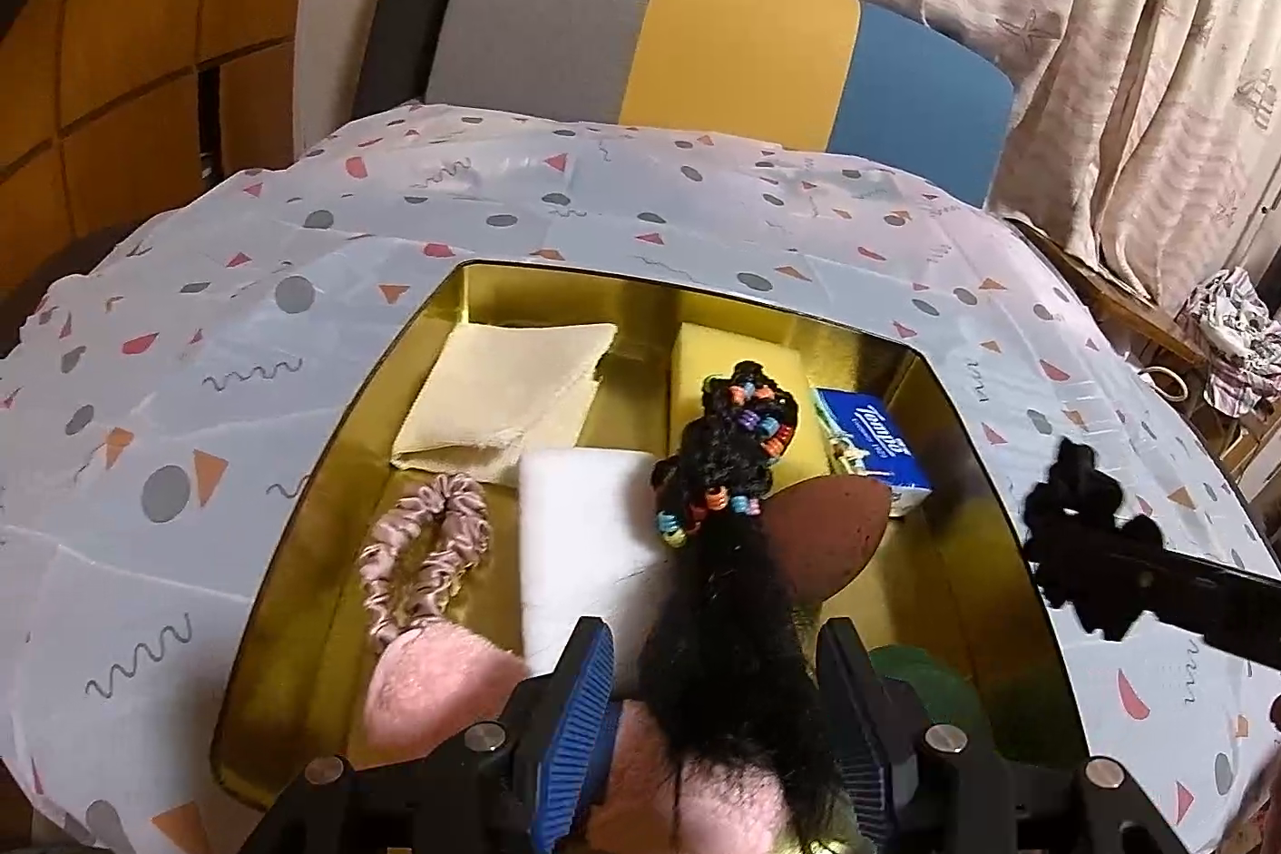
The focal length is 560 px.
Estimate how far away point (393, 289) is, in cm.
31.2
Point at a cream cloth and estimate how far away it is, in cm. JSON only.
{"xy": [509, 393], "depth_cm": 24.1}
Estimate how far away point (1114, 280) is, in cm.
99.5
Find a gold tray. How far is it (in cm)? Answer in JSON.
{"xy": [300, 574], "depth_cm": 14.2}
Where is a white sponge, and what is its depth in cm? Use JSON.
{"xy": [581, 538], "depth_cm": 19.2}
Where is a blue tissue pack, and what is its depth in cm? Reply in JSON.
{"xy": [872, 447], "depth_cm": 27.0}
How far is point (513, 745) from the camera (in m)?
0.075
